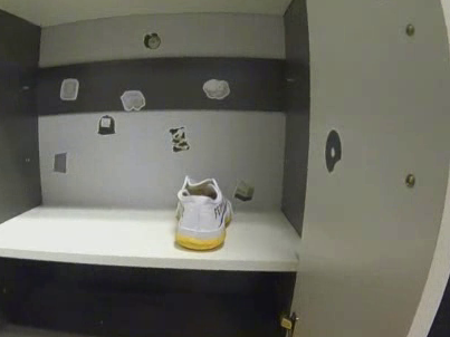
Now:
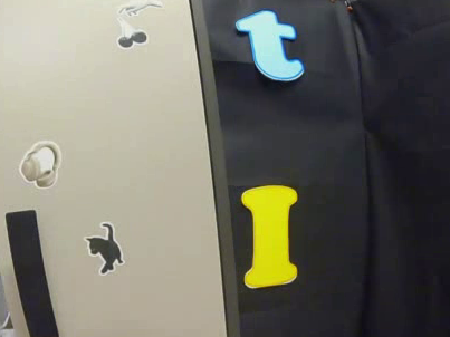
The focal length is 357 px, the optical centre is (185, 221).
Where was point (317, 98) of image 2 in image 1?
hidden
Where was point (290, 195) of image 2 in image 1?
hidden
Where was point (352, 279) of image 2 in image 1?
hidden
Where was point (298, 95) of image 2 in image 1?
hidden
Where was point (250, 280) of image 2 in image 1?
hidden
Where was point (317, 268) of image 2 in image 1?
hidden
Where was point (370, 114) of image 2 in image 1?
out of view
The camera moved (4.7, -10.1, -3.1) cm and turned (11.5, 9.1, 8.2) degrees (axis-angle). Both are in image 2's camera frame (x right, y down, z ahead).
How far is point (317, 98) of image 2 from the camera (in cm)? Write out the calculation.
Match in image 1: hidden, so can't triangulate
Estimated depth ≈ 96.6 cm
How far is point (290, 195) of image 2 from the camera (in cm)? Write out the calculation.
Match in image 1: hidden, so can't triangulate
Estimated depth ≈ 92.8 cm
